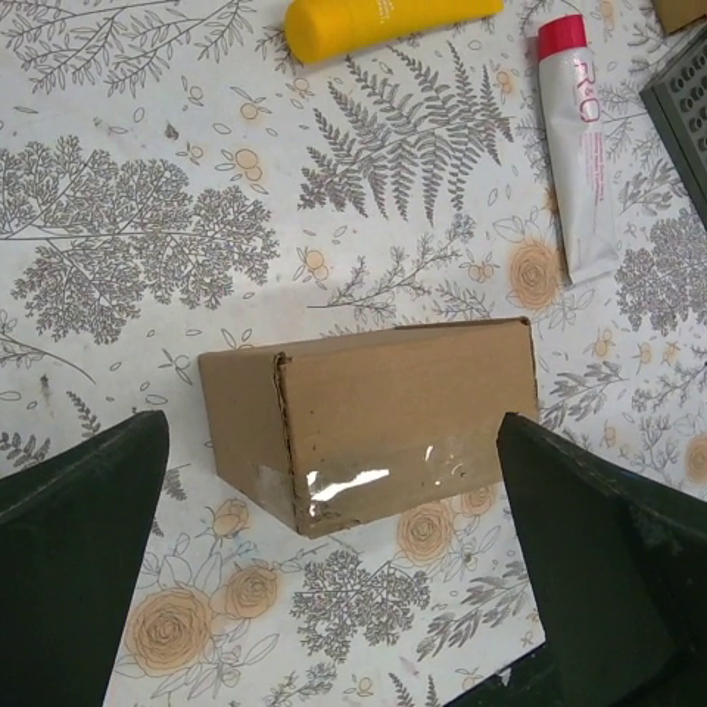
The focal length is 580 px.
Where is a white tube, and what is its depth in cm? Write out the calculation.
Pixel: (567, 69)
Edges: (550, 152), (602, 145)
Size in the image = √((602 − 550)² + (152 − 145)²) = 52 px
True size ≈ 3.2 cm
Depth = focal length × true size ÷ size in the image = 580 × 3.2 ÷ 52 = 35.7 cm
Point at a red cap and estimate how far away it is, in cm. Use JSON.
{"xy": [561, 36], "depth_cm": 34.5}
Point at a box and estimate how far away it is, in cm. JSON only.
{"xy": [342, 433], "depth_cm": 19.3}
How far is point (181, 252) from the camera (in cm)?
27.1
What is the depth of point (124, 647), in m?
0.259
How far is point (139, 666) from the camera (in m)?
0.262
